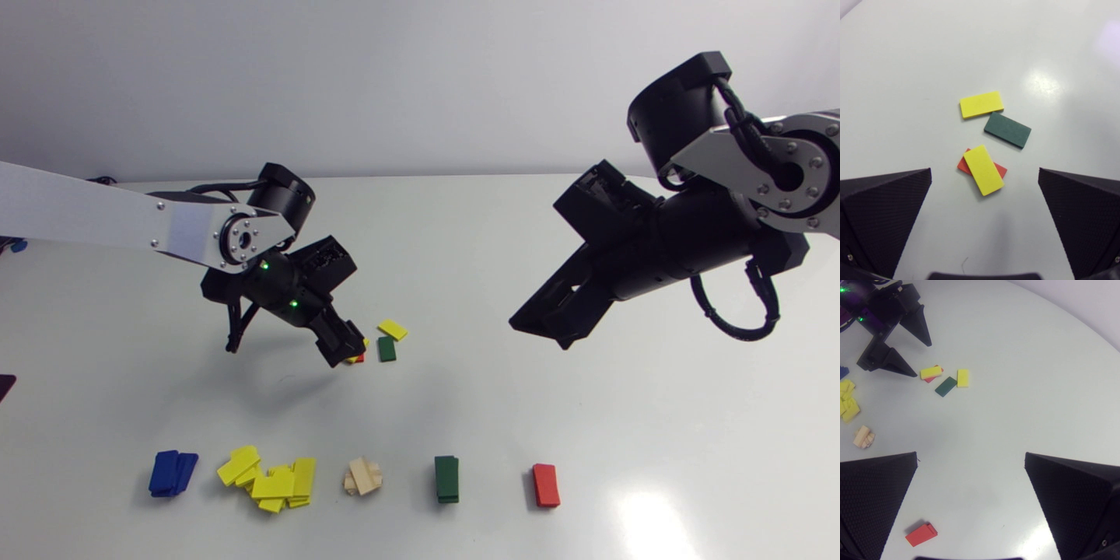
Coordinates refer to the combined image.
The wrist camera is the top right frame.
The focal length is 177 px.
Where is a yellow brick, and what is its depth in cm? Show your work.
Pixel: (983, 170)
Opposite edges: (973, 149), (994, 190)
Size in pixels = √((994 − 973)² + (190 − 149)²) = 46 px
Real size ≈ 4.2 cm
Distance = focal length × real size / size in pixels = 177 × 4.2 / 46 = 16.2 cm
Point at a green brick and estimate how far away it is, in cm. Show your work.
Pixel: (1007, 129)
Opposite edges: (988, 120), (1027, 139)
Size in pixels = √((1027 − 988)² + (139 − 120)²) = 43 px
Real size ≈ 4.2 cm
Distance = focal length × real size / size in pixels = 177 × 4.2 / 43 = 17.3 cm
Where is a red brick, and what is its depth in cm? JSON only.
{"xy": [963, 165], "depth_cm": 15.9}
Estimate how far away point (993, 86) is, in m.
0.188
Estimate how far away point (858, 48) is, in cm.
22.8
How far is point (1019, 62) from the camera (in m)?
0.197
